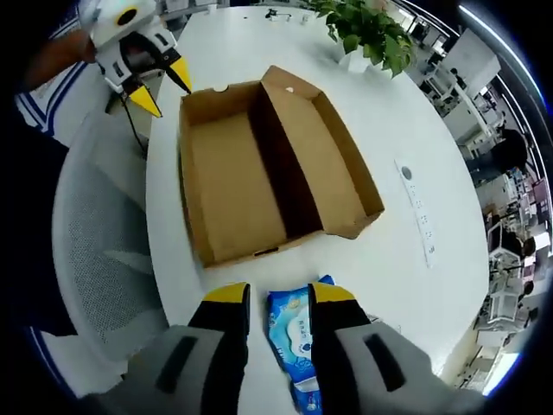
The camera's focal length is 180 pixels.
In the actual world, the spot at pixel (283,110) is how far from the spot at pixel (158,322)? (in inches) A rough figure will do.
17 in.
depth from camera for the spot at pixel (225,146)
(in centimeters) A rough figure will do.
33 cm.
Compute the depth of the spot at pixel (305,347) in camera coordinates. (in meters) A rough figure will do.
0.22 m.
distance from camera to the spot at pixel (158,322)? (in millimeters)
219 mm.
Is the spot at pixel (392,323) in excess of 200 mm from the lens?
Yes.
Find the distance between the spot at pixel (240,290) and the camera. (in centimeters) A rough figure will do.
9 cm.
